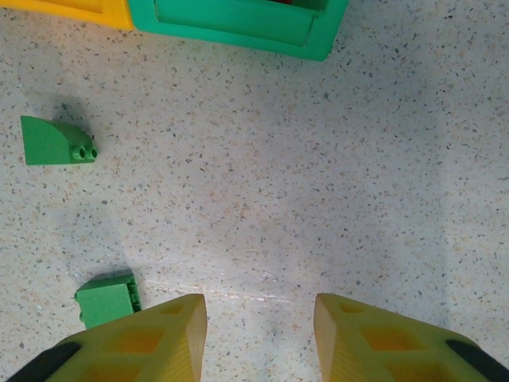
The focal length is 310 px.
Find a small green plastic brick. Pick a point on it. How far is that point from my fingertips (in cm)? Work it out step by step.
Where the fingertips would meet: pixel (260, 309), depth ≈ 9.3 cm
Small green plastic brick: pixel (52, 142), depth ≈ 19.6 cm
Forward = object depth − fingertip depth = 19.6 − 9.3 = 10.3 cm
Right of the fingertips ≈ -13.1 cm
Down from the fingertips ≈ -6.7 cm
Straight-line distance = √(forward² + right² + down²) = √(10.3² + (-13.1)² + (-6.7)²) = 18.0 cm
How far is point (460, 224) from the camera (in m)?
0.237
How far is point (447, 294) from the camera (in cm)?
24.5
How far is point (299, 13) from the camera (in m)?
0.173
